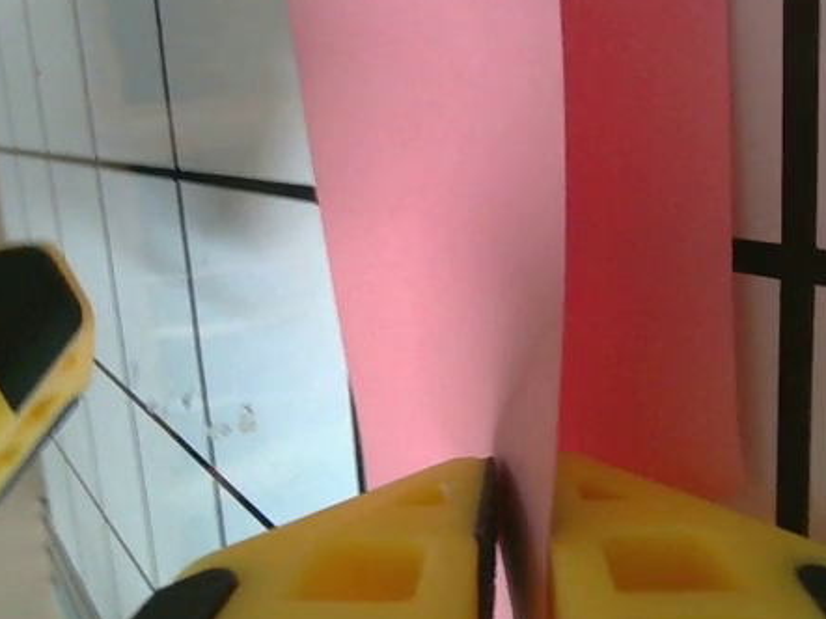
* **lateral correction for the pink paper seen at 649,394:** right
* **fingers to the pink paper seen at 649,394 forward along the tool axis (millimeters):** 6
